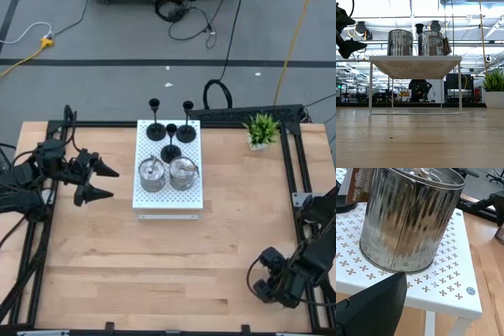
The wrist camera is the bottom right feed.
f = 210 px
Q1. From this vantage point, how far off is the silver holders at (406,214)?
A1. 0.160 m

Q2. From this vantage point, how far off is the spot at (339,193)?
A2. 0.190 m

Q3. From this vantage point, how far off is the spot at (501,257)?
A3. 0.547 m

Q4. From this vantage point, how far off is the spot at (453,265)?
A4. 0.229 m

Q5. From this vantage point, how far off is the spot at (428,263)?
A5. 0.205 m

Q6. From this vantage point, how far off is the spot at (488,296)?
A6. 0.412 m

